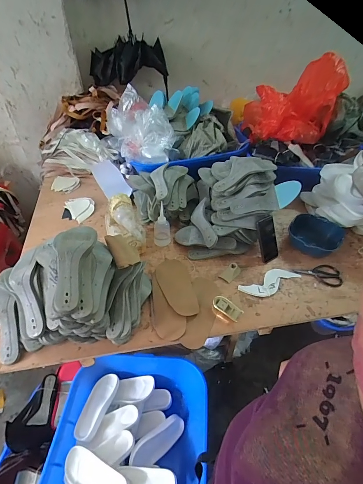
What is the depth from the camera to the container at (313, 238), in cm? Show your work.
Opposite edges: (290, 224), (338, 247)
True span across the view ≈ 21.2 cm
Span in pixels = √((338 - 290)² + (247 - 224)²) = 53 px
Focal length ≈ 270 px
Depth = focal length · true span / span in pixels = 270 · 21.2 / 53 = 108.0 cm
